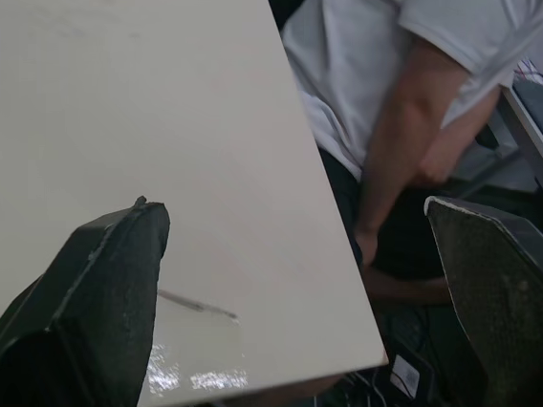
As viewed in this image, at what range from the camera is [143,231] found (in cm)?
8.3

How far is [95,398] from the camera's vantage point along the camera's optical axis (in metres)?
0.060

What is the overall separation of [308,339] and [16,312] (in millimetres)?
166

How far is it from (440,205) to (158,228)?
72 mm

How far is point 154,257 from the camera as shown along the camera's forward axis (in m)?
0.090

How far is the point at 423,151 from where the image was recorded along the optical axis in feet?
1.922

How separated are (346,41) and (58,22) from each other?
45.5cm

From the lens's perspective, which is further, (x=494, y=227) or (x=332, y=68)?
(x=332, y=68)

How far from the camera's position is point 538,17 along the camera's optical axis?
0.493 metres

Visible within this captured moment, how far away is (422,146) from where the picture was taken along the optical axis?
1.889 feet

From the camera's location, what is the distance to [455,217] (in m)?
0.086

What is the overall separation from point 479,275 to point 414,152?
0.540 meters

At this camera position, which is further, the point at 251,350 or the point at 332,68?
the point at 332,68

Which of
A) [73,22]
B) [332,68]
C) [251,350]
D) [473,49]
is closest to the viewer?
[251,350]

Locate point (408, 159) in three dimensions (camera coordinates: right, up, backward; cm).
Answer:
(21.3, 6.9, -58.4)

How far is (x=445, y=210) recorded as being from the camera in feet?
0.304

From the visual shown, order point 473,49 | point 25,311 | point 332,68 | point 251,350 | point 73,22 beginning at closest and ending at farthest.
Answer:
point 25,311 → point 251,350 → point 73,22 → point 473,49 → point 332,68

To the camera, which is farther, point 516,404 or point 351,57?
point 351,57

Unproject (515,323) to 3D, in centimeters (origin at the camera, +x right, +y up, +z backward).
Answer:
(4.3, -2.1, -6.5)

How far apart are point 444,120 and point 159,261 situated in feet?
1.932

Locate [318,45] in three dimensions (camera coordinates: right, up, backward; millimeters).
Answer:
(78, 262, -623)

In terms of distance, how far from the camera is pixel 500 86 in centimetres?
60.7
